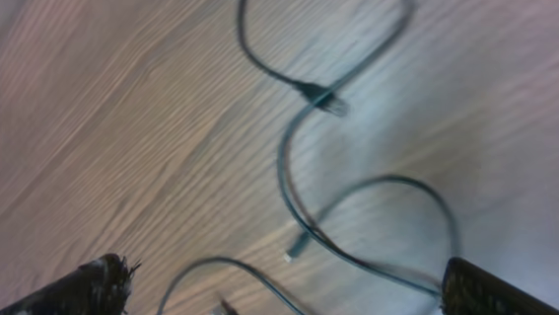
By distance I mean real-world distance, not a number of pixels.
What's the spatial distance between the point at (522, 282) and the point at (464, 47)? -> About 187 millimetres.
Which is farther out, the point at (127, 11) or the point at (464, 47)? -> The point at (127, 11).
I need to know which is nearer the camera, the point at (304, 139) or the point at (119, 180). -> The point at (304, 139).
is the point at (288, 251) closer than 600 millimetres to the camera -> Yes.
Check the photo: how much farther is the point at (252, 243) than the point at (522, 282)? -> About 70 millimetres.
